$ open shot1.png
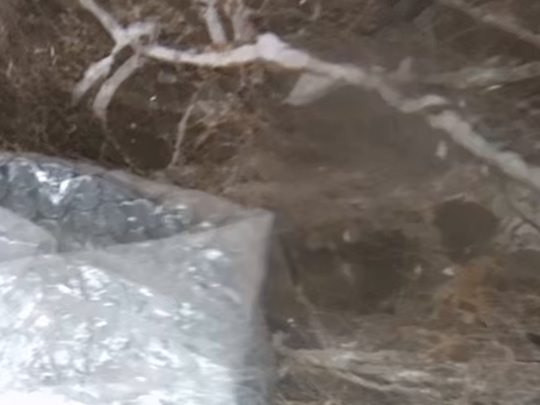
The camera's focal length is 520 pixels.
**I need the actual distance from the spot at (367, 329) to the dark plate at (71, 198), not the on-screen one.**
~9.8 centimetres.

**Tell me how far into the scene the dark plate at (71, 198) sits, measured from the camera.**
~14.4 centimetres.

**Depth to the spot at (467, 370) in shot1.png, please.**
~17.1 centimetres.

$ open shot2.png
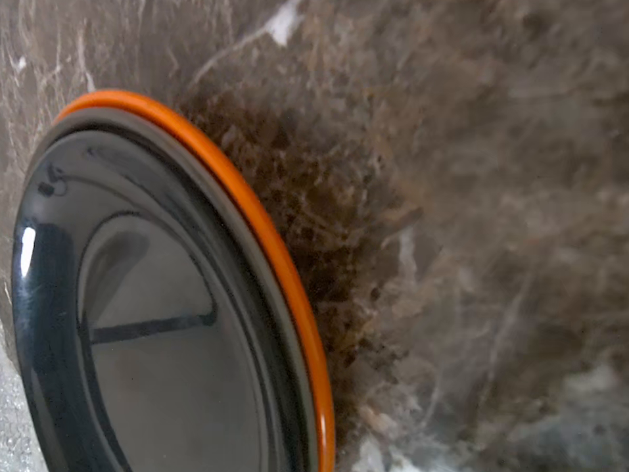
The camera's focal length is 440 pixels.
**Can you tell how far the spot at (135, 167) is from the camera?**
~11.1 centimetres.

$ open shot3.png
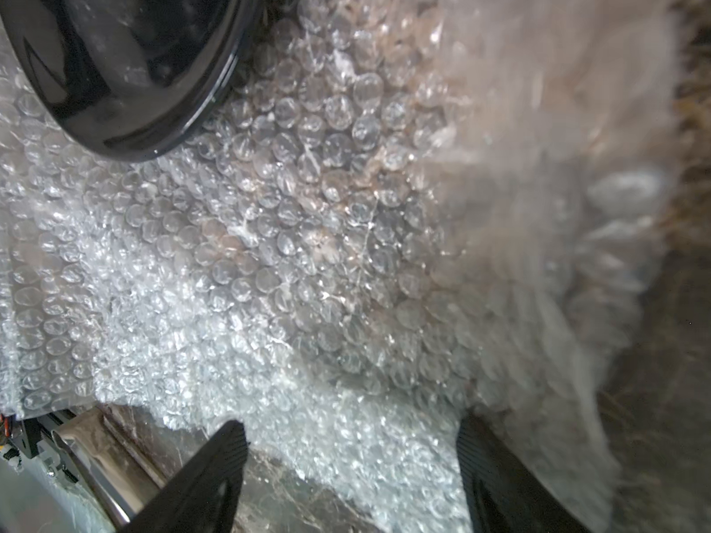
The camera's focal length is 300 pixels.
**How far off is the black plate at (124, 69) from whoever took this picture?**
~10.2 centimetres.

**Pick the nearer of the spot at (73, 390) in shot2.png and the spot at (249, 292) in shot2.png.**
The spot at (249, 292) in shot2.png.

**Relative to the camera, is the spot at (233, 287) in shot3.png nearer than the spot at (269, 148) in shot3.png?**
No.

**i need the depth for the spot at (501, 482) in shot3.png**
~7.0 centimetres.

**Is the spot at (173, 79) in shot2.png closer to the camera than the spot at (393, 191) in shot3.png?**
No.

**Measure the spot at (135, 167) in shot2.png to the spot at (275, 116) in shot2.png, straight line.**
~3.7 centimetres.

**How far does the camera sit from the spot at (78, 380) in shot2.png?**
~16.8 centimetres.

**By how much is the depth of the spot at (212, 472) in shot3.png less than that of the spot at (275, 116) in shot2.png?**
3.7 centimetres.

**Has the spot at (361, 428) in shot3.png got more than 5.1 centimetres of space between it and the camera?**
Yes.

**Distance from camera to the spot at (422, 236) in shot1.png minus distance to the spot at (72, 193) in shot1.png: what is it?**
~2.8 centimetres.

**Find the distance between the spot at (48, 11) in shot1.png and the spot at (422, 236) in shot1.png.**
~13.8 centimetres.

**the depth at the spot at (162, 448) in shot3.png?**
~19.0 centimetres.

